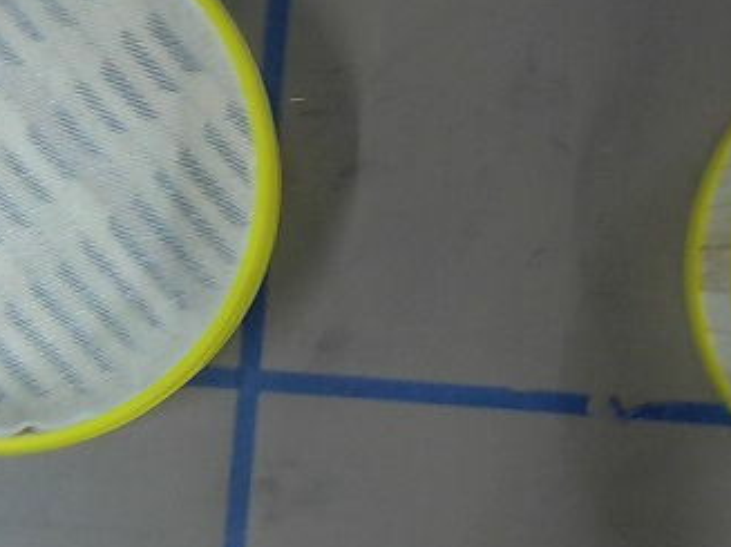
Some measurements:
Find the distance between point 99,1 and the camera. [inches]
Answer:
16.8
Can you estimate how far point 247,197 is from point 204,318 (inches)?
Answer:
2.1
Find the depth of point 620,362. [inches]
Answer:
18.4
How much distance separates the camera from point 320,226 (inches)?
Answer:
18.1
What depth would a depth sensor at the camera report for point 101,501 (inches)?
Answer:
18.1
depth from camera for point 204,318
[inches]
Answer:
16.9
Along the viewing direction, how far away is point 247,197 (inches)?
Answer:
17.0
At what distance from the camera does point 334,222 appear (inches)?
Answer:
18.1
